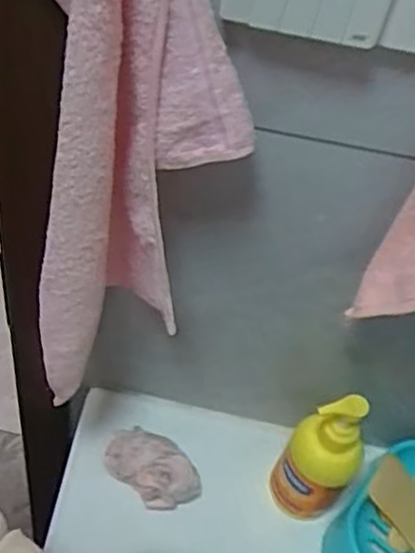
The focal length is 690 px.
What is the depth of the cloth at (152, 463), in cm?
66.3
